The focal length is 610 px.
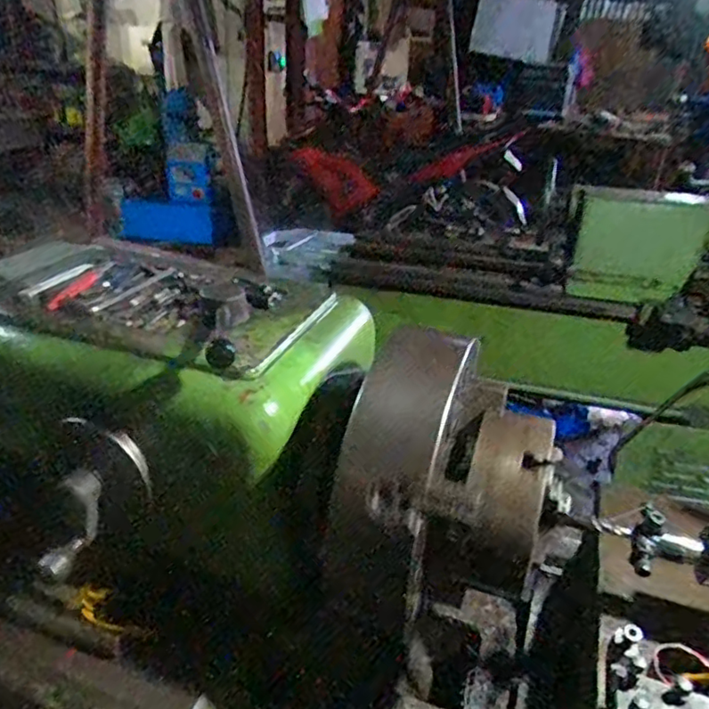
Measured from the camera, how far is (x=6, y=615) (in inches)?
33.43

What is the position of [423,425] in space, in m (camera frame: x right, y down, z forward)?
(0.091, 0.093, 0.805)

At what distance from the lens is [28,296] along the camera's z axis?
2.875 feet

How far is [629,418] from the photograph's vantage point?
2085mm

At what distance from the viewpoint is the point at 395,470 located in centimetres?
83.6

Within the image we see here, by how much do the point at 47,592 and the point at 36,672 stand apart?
0.328 ft

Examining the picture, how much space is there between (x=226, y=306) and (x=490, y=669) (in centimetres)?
69.5

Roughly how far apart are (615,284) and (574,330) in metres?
0.244

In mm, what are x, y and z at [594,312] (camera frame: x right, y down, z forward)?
(662, -117, 1682)

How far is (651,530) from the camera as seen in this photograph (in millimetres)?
736

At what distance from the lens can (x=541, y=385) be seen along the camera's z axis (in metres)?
2.030

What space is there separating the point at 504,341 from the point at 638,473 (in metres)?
0.564

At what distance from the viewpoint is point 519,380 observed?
2062 mm

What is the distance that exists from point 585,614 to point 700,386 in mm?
1248

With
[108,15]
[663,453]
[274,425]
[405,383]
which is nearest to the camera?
[274,425]

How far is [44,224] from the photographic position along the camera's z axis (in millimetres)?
2460

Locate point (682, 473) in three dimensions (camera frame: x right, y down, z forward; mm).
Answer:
(952, 345, 1770)

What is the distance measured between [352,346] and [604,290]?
3.170ft

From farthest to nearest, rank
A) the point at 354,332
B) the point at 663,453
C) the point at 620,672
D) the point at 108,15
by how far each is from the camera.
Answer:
the point at 108,15 → the point at 663,453 → the point at 354,332 → the point at 620,672

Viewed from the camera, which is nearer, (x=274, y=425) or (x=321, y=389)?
(x=274, y=425)

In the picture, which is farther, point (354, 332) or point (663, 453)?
point (663, 453)

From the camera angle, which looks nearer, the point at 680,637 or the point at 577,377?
the point at 680,637

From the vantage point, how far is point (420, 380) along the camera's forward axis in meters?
0.803
